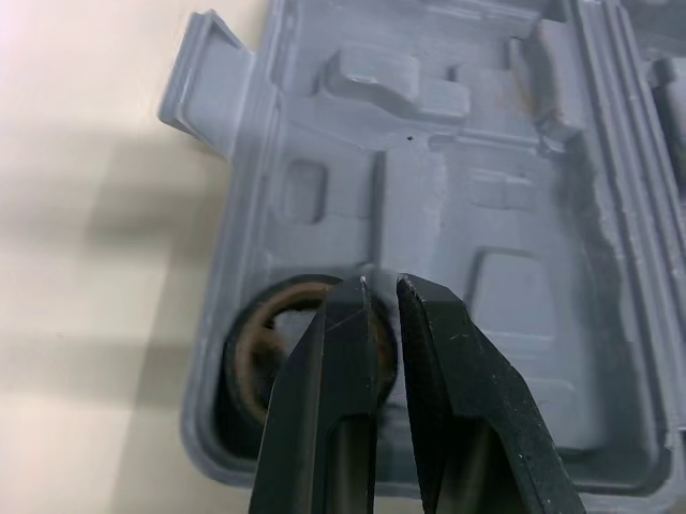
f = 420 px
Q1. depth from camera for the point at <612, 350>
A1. 11.9 cm or so.

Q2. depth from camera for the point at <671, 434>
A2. 10.2 cm or so.

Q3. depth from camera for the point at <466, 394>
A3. 6.1 cm or so.

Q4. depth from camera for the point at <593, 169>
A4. 14.0 cm or so.

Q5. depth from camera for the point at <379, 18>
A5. 17.0 cm or so.

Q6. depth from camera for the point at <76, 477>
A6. 9.9 cm or so.

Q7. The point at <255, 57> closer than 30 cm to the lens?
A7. yes

